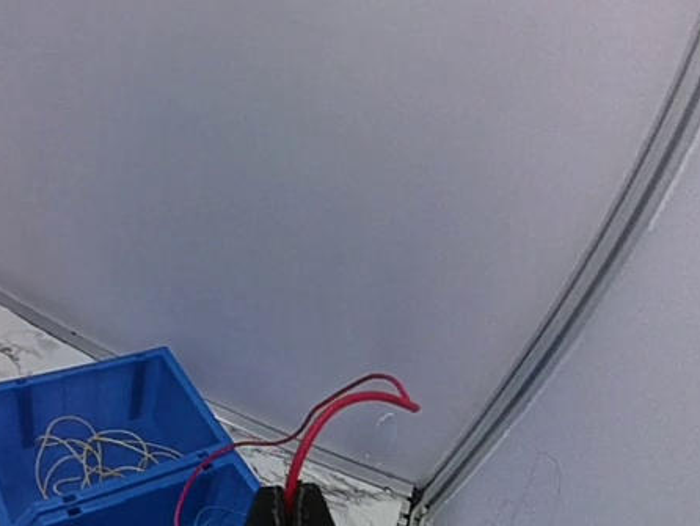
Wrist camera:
(1) How far is the surface at (77, 371) from where the picture was taken?
Solution: 49.7 centimetres.
(2) How far is the surface at (335, 245) from where the picture was taken?
Solution: 55.5 centimetres.
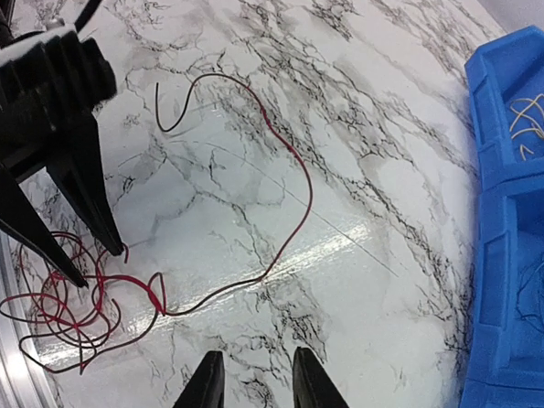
(3) How far is the surface at (278, 326) from where the picture was taken?
Solution: 21.3 centimetres.
(4) How far is the surface at (446, 232) from where the picture was taken?
Solution: 24.6 centimetres.
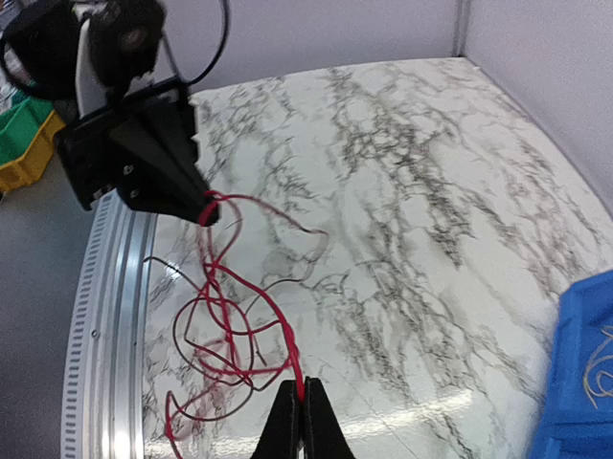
(5) How far is the surface at (378, 86) from where the picture was taken?
Solution: 62.4 centimetres.
(6) How far is the surface at (234, 374) from where the picture was taken?
Solution: 31.8 centimetres.
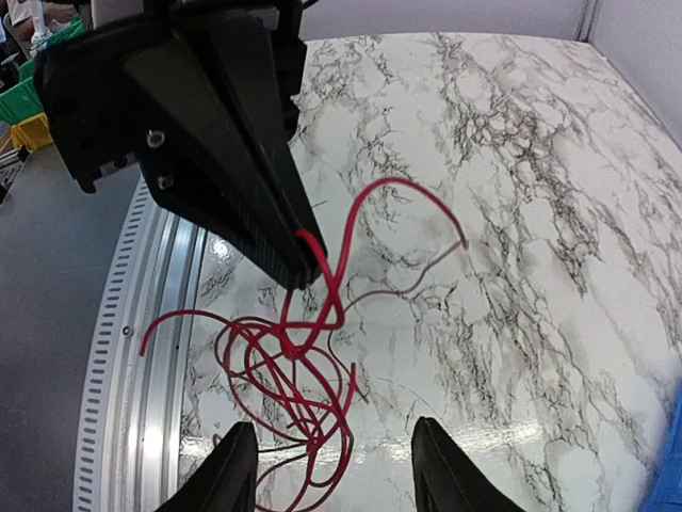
(7) How far is the surface at (637, 132) from where the picture was taken?
Solution: 41.2 centimetres.
(8) How far is the surface at (31, 197) from where the picture was taken?
Solution: 49.5 centimetres.
